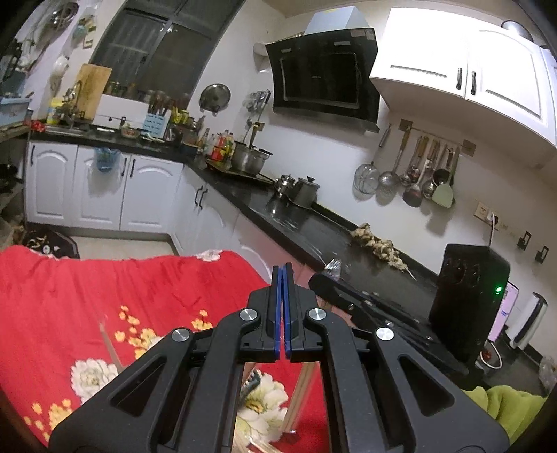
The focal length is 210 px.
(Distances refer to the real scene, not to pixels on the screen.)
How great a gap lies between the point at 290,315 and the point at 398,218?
1.060 meters

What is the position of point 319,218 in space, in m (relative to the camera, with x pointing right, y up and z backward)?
(0.217, 0.019, -1.122)

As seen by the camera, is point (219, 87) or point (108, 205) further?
point (219, 87)

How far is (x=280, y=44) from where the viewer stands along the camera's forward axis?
3.618 feet

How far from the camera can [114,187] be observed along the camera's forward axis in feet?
3.759

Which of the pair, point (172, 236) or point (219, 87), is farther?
point (219, 87)

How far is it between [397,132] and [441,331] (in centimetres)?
112.7

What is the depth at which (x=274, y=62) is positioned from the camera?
1.281 m

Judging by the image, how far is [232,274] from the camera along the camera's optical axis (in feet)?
2.056

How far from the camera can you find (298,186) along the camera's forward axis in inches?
47.75

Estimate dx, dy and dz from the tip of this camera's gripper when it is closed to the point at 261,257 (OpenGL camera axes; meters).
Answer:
(-0.063, -0.098, -0.655)

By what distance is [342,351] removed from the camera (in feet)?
0.197

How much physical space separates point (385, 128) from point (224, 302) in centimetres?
114.2

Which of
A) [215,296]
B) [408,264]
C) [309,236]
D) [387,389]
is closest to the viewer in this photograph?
[387,389]

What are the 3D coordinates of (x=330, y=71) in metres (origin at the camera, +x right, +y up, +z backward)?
(0.304, 0.877, -1.004)

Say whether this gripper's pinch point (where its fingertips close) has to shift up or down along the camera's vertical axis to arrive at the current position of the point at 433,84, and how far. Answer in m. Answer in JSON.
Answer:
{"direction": "up", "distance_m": 0.579}

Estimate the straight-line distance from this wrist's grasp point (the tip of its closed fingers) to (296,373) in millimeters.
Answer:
377

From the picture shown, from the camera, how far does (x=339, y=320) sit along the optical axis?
76 mm

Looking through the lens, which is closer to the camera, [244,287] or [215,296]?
[215,296]

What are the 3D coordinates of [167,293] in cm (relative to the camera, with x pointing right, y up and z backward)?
(-26.4, -17.2, -44.3)

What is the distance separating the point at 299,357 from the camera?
6.8 centimetres

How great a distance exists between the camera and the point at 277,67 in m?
1.291

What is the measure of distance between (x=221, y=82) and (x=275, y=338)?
89.72 inches

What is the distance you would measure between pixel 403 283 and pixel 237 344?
782 millimetres

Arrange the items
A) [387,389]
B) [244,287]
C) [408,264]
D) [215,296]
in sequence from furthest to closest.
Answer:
1. [408,264]
2. [244,287]
3. [215,296]
4. [387,389]

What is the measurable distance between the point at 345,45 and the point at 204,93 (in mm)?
1406

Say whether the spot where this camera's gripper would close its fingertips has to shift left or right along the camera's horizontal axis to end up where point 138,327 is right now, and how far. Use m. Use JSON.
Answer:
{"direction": "left", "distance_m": 0.274}
